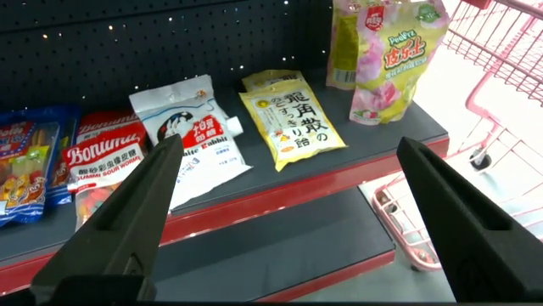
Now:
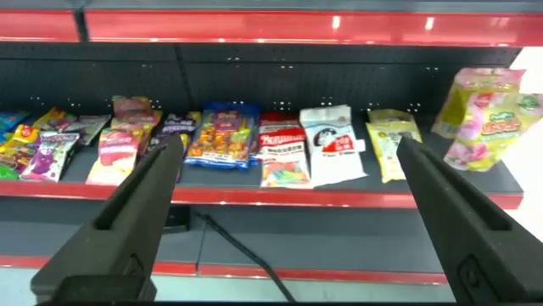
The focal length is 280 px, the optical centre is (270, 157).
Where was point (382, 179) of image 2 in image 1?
[275, 167]
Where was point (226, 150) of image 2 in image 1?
[1, 192]
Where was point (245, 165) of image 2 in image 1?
[38, 210]
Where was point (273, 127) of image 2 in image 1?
[96, 133]
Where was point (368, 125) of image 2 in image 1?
[242, 95]
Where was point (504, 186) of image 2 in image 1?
[425, 131]
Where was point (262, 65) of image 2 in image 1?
[39, 35]
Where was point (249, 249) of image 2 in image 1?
out of view
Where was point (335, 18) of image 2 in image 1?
out of view
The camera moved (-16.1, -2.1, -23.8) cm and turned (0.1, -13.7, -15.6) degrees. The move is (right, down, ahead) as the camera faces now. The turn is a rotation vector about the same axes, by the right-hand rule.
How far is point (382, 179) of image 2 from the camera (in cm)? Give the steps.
In image 1: (275, 167)
Lens distortion: small
Corrected for the turn = (275, 167) rotated by (-0.1, 13.7, 15.6) degrees = (340, 178)
Disparity in x = 340 - 382 = -42 px
Pixels from centre = 340 - 270 = 70 px
Depth = (focal length * move right - pixels from centre * move ahead) / disparity = (280 * (-16.1) - 70 * (-23.8)) / (-42) = (-4508 - (-1666)) / (-42) = -2842 / (-42) = 67.7 cm
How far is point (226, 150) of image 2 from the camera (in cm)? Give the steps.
In image 1: (1, 192)
Lens distortion: small
Corrected for the turn = (1, 192) rotated by (-0.1, 13.7, 15.6) degrees = (107, 133)
Disparity in x = 107 - 226 = -119 px
Pixels from centre = 107 - 270 = -163 px
Depth = (focal length * move right - pixels from centre * move ahead) / disparity = (280 * (-16.1) - (-163) * (-23.8)) / (-119) = (-4508 - 3879.4) / (-119) = -8387.4 / (-119) = 70.5 cm
